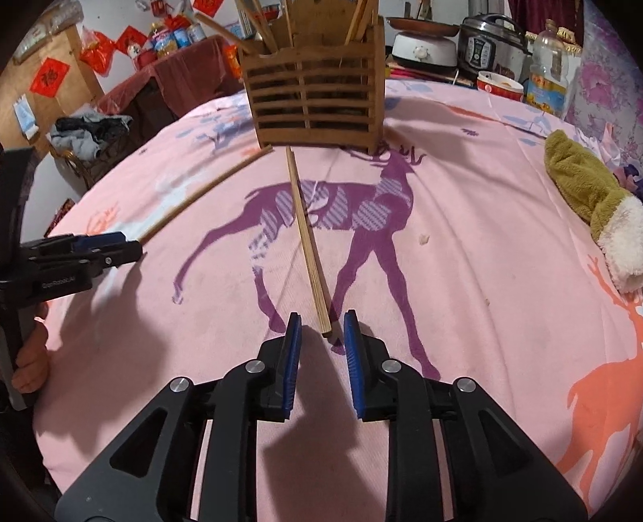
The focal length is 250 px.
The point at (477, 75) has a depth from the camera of 19.8 in.
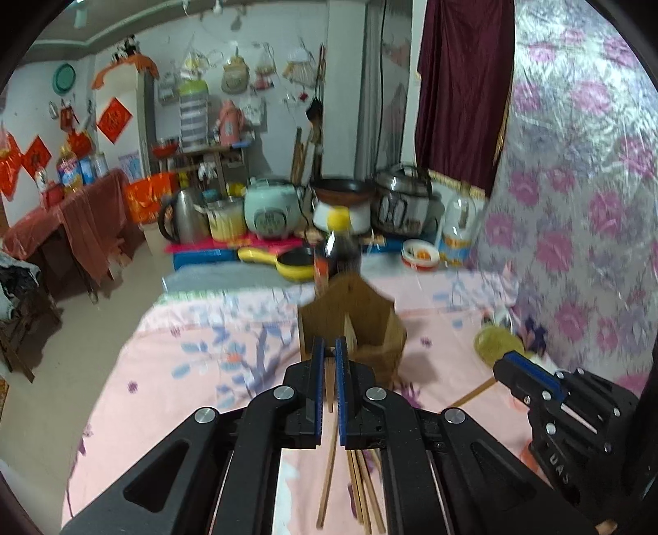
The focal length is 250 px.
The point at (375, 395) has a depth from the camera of 2.9 in.
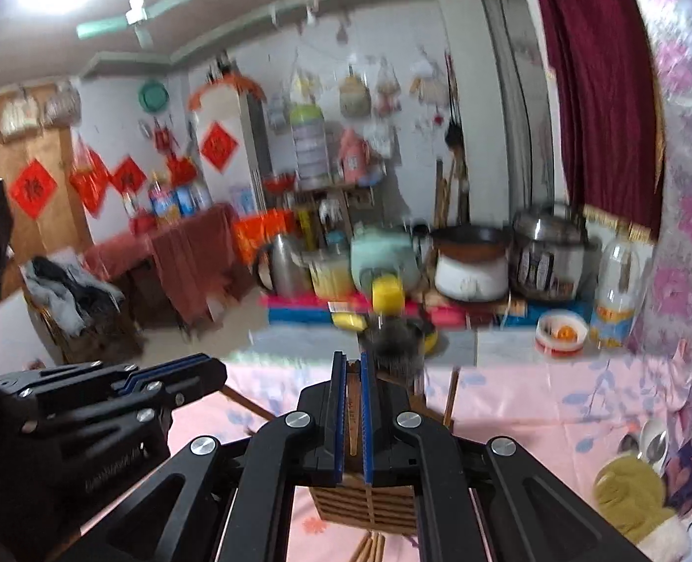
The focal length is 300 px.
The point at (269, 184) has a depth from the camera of 79.6 in.
